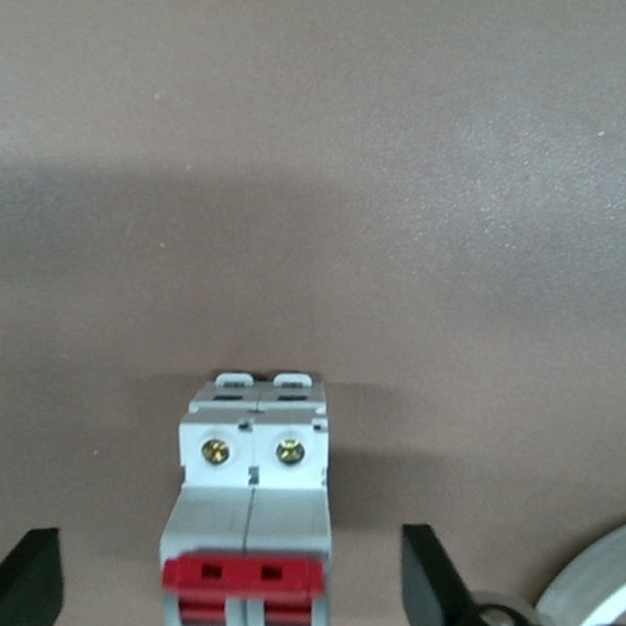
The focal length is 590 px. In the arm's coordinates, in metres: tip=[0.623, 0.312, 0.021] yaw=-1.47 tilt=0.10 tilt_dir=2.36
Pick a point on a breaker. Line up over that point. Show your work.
Breaker: at (247, 542)
Going straight down, the gripper lands at: (231, 537)
Gap right in the image: about 0.009 m
Gap up in the image: about 0.022 m
Image right, in the arm's axes = (cos(yaw), sin(yaw)) = (cos(-1.47), sin(-1.47)) = (0.101, -0.995)
Image up, in the arm's axes = (-sin(yaw), cos(yaw)) = (0.995, 0.101)
Move = gap right * image right + gap up * image up = 0.009 * (0.101, -0.995) + 0.022 * (0.995, 0.101) = (0.023, -0.007) m
Target = tip + move = (0.623, 0.312) + (0.023, -0.007) = (0.646, 0.305) m
Length of the move = sqrt(0.023^2 + (-0.007)^2) = 0.024 m
Lined up already (within 0.02 m)? 0.024 >= 0.02, so no
